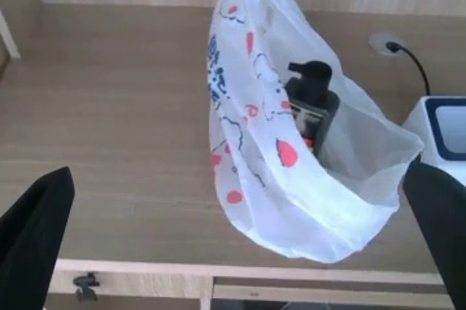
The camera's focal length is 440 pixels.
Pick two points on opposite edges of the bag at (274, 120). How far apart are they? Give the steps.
Actual size ≈ 28.2 cm
Endpoints: (209, 46), (373, 235)
Size in the image = √((373 - 209)² + (235 - 46)²) = 250 px
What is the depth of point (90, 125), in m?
0.568
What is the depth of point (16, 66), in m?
0.631
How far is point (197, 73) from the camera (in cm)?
62.6
